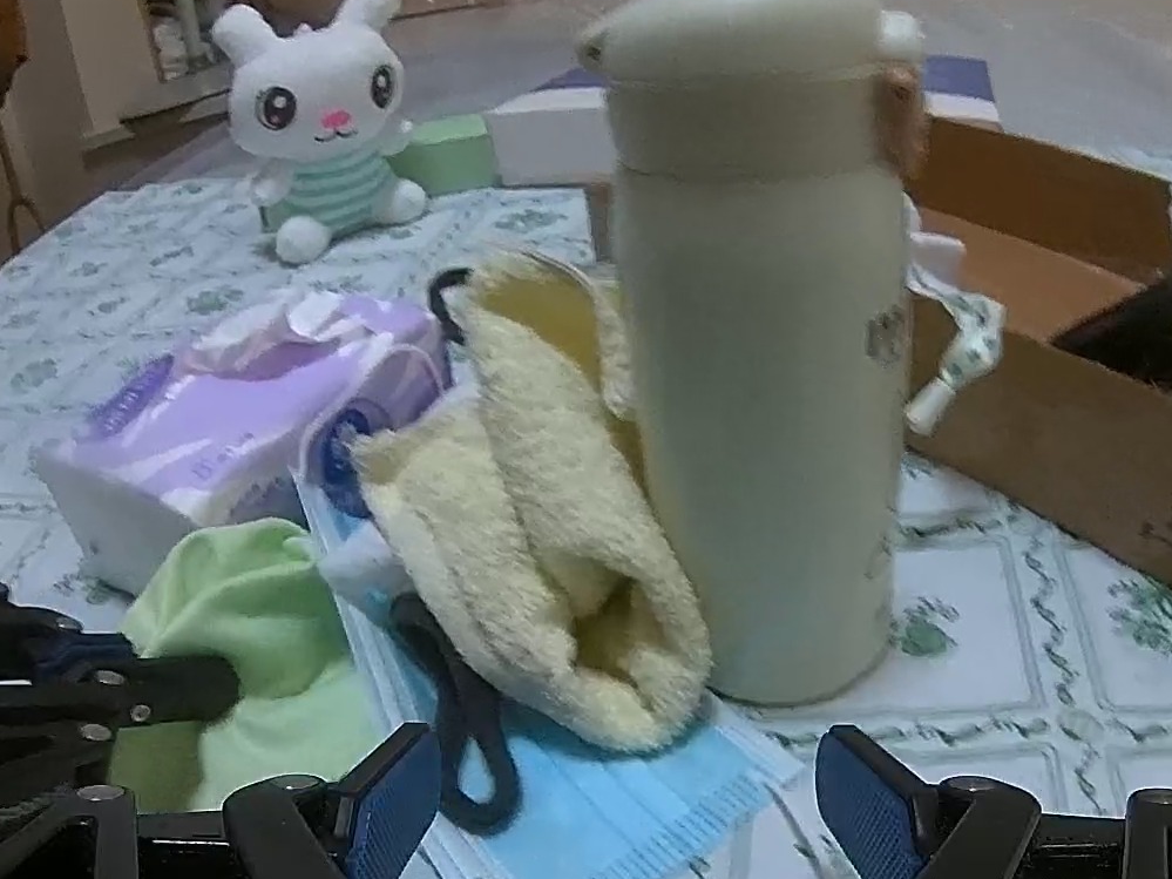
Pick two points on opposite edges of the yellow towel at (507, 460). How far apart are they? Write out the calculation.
Real size ≈ 12.5 cm
Opposite edges: (462, 288), (581, 739)
Size in pixels = √((581 - 462)² + (739 - 288)²) = 466 px
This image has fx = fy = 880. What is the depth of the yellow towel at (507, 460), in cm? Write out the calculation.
Depth = focal length · real size / size in pixels = 880 · 12.5 / 466 = 23.6 cm
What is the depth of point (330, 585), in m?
0.243
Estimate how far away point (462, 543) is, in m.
0.222
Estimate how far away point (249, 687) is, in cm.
23.6
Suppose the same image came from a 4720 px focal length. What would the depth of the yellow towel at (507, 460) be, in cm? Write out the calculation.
Depth = focal length · real size / size in pixels = 4720 · 12.5 / 466 = 126.6 cm
